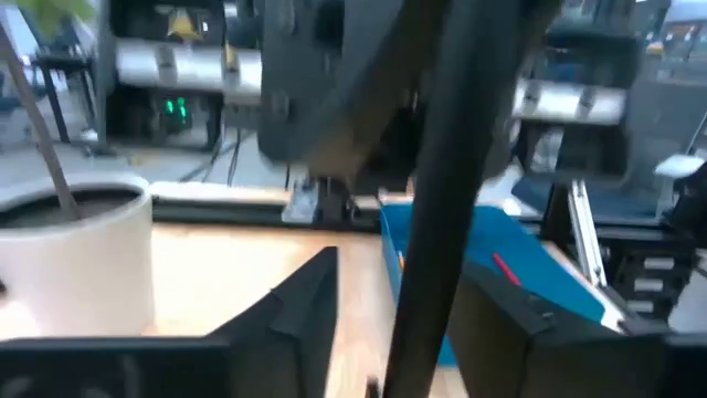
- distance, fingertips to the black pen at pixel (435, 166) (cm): 6.2
